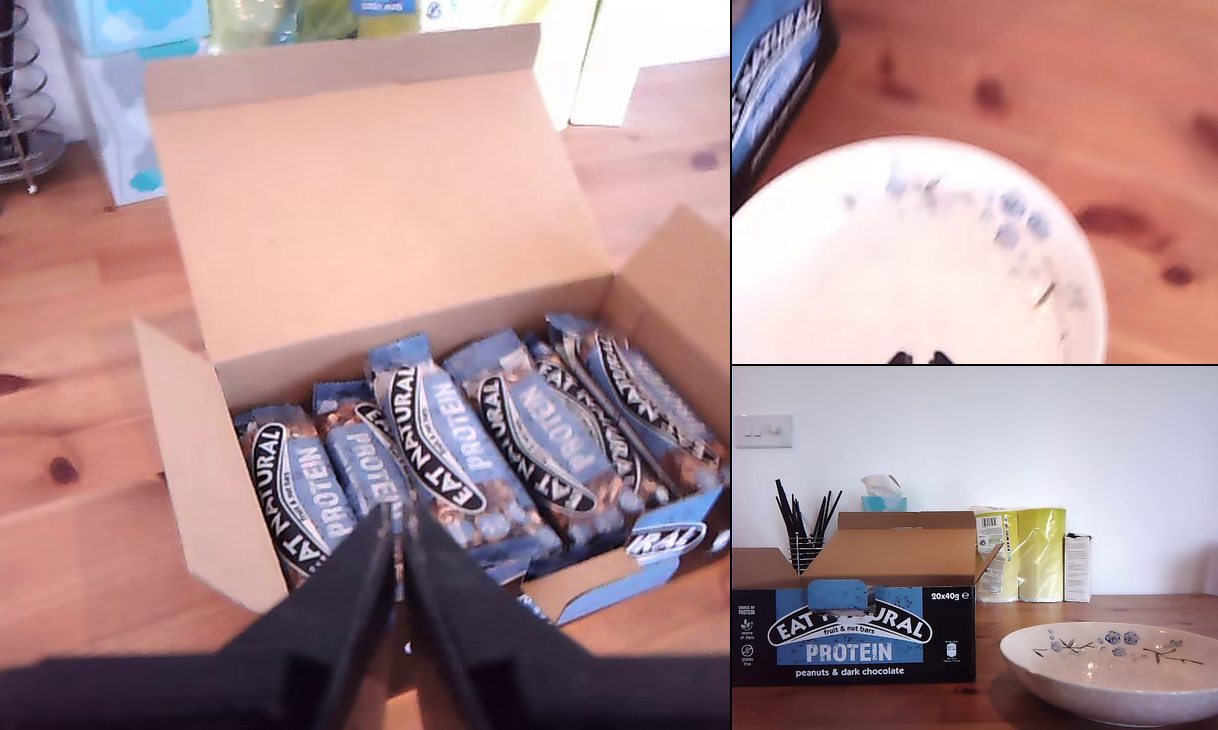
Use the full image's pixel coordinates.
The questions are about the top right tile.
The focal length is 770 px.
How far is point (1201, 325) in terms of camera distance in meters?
0.373

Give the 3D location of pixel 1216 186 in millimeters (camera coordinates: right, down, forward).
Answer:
(124, 3, 412)

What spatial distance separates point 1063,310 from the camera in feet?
1.179

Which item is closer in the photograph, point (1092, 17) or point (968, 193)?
point (968, 193)

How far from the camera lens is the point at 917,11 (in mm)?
501

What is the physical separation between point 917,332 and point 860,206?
7.6cm

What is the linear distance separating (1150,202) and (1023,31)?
140 mm

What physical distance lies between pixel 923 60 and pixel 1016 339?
7.62 inches

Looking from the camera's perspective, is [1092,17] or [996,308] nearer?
[996,308]

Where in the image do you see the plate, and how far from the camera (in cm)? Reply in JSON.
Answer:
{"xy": [864, 264], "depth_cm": 39.2}

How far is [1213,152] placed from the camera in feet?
1.391

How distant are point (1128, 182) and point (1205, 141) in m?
0.048

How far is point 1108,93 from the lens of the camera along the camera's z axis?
0.452 m

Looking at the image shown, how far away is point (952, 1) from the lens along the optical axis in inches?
19.81

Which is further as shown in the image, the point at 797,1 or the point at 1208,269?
the point at 797,1

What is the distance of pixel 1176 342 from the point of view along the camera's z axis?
0.369 metres

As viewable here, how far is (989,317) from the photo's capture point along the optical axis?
0.372 meters

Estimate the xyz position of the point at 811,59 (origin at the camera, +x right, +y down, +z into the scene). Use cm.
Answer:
(-9.7, -7.3, 45.6)
